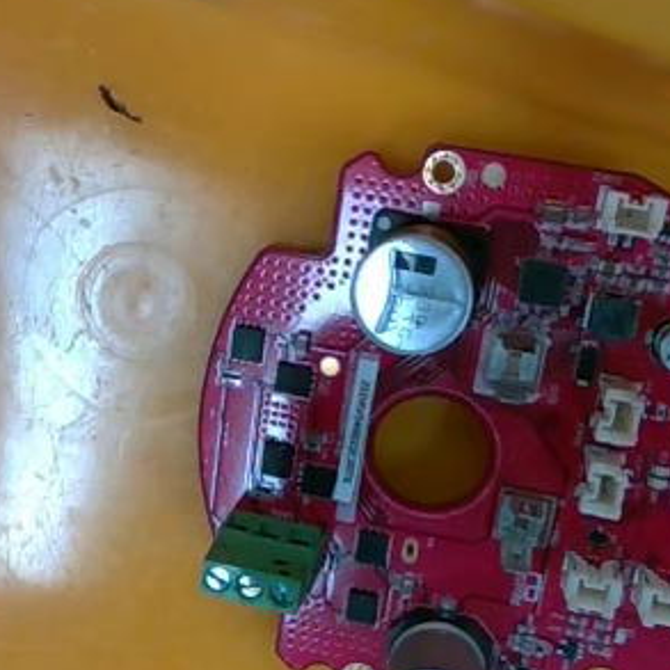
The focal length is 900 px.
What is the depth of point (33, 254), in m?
0.14
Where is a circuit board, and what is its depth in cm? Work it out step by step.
Pixel: (636, 474)
Endpoints: (471, 634), (545, 162)
Apparent span = √((545 - 471)² + (634 - 162)²) = 478 px
Actual span ≈ 7.3 cm
Depth = focal length · actual span / apparent span = 900 · 7.3 / 478 = 13.7 cm
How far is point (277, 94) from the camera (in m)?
0.13
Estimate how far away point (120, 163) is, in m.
0.14
